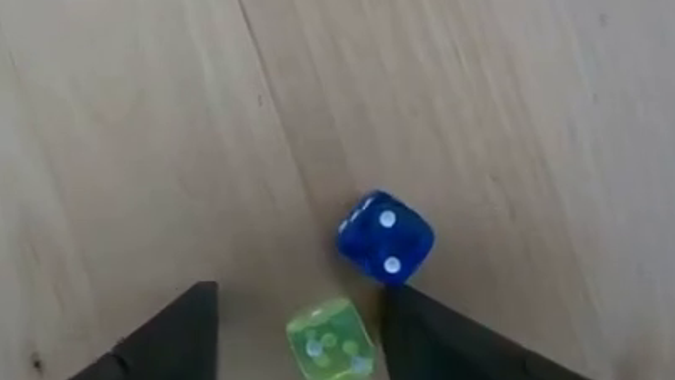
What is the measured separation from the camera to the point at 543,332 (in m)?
0.109

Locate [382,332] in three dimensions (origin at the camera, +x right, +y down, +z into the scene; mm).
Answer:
(8, 27, 106)

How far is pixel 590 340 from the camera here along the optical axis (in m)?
0.110

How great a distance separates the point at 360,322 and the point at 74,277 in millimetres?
56

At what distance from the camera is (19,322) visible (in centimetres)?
9.8

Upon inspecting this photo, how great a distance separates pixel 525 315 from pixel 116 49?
0.305 feet

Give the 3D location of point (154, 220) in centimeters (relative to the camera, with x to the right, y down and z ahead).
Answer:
(-3.5, 0.6, 10.1)

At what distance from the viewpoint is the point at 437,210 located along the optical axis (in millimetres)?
107

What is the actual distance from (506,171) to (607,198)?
0.064 ft

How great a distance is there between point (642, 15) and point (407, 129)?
0.155 ft

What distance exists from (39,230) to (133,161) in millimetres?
23

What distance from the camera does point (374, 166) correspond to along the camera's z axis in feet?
0.346

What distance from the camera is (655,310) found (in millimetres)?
111

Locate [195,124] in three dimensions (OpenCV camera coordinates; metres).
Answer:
(-0.027, -0.012, 0.102)

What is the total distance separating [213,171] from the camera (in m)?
0.102

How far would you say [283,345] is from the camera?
0.104m

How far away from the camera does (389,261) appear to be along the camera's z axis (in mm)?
99
